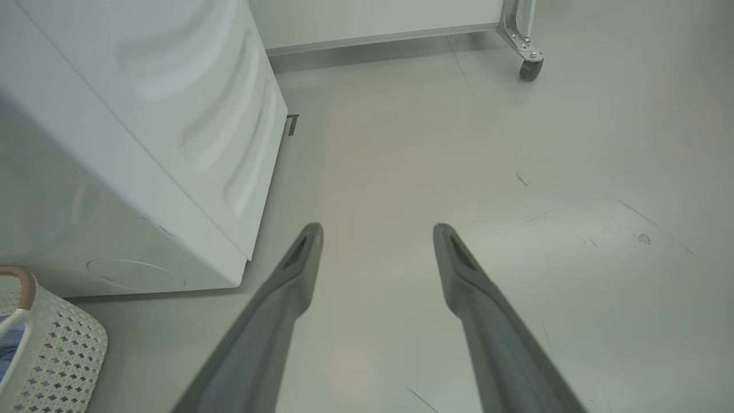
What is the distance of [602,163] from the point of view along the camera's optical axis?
1.674 ft

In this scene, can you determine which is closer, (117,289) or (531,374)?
(531,374)

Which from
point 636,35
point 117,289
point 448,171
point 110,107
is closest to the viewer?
point 110,107

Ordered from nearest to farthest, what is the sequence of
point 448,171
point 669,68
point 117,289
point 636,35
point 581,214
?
point 117,289 → point 581,214 → point 448,171 → point 669,68 → point 636,35

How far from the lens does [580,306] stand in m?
0.369

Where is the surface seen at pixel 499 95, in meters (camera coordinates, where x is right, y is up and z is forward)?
(0.335, 0.324, 0.685)

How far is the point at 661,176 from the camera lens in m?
0.474

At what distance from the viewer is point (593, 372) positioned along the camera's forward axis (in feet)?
1.059

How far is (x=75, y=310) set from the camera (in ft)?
1.224

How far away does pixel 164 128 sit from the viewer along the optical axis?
0.953 ft

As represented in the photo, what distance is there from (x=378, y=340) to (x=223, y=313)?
240 mm

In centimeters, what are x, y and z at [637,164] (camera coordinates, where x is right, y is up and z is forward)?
(50.8, 11.5, 49.8)

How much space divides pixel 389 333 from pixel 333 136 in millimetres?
475

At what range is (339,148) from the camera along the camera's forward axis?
25.17 inches

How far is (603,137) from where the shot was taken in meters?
0.551

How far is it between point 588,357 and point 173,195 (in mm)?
520

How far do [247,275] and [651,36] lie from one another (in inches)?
50.63

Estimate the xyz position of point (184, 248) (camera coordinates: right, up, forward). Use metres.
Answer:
(-0.205, -0.024, 0.319)

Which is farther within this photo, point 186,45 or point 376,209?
point 376,209

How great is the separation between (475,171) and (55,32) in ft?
1.846

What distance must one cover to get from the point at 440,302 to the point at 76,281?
515mm

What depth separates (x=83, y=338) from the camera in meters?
0.365

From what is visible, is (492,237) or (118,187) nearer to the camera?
(118,187)
